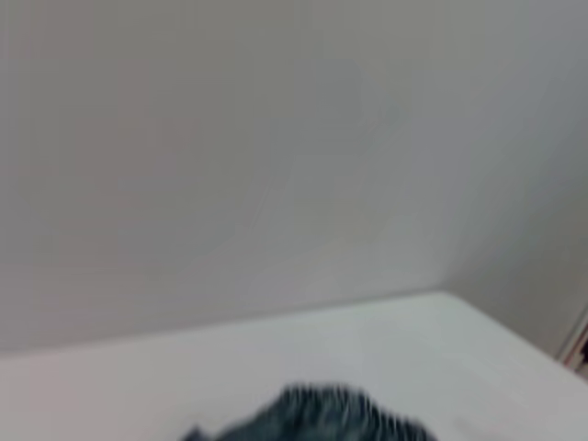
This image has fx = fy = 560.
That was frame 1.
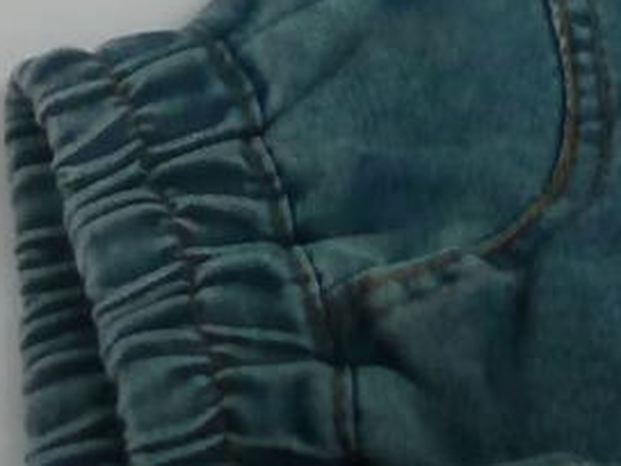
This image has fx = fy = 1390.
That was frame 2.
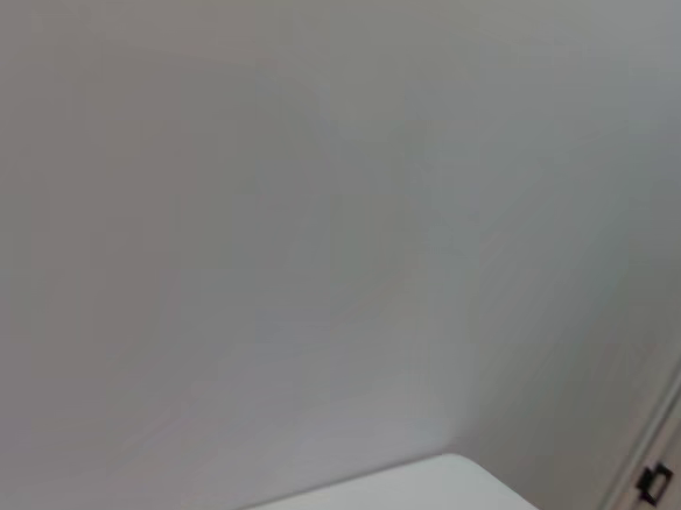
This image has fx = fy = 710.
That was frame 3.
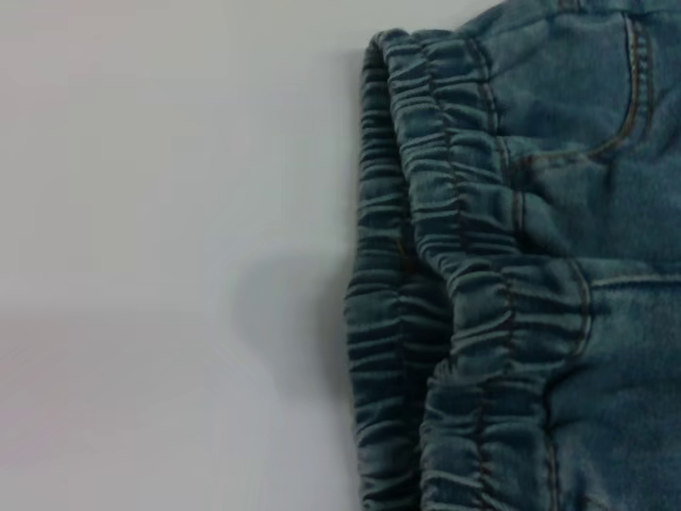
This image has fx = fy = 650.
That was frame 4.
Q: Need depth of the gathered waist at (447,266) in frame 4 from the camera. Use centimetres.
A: 22.3 centimeters.
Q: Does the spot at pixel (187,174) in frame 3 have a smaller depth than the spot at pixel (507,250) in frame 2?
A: No.
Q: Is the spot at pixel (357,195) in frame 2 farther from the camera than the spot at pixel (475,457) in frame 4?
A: Yes.
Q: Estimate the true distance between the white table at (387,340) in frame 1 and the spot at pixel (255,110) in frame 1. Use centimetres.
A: 29.7 centimeters.
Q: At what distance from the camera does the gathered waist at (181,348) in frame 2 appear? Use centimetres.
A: 24.7 centimeters.
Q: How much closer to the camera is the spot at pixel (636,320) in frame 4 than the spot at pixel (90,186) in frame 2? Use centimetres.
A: 4.1 centimeters.
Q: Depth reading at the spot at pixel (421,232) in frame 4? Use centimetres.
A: 23.0 centimeters.
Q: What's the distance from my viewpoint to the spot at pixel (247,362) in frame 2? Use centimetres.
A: 24.8 centimeters.
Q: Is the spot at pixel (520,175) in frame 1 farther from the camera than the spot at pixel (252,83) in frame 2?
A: Yes.
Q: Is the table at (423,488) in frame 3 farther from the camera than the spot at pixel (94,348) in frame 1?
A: Yes.
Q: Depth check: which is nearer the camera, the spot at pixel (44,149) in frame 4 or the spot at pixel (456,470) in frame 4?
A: The spot at pixel (456,470) in frame 4.
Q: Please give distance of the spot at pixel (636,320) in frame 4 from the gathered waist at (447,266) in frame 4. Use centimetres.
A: 6.5 centimeters.
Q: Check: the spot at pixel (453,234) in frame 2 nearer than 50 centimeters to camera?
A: Yes.
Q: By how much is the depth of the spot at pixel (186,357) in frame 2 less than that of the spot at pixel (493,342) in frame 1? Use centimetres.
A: 41.3 centimeters.
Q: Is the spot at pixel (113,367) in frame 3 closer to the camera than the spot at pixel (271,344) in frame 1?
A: Yes.
